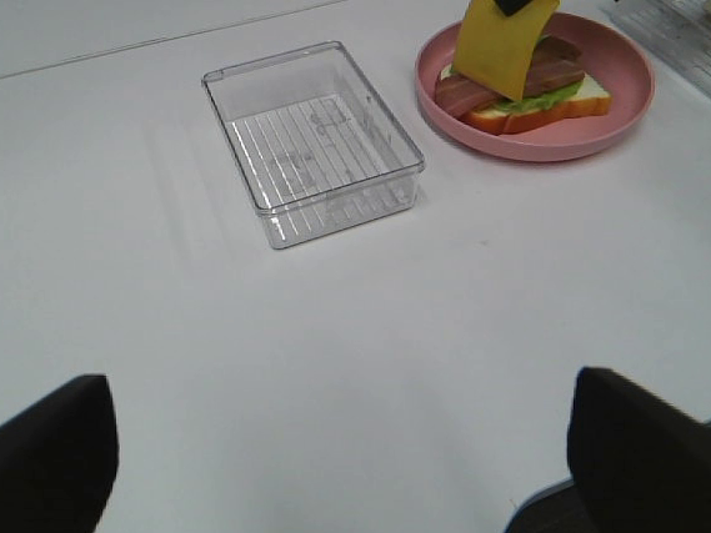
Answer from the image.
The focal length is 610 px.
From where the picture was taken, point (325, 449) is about 371 mm away.
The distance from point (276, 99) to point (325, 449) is 347 mm.
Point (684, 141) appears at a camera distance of 540 mm.
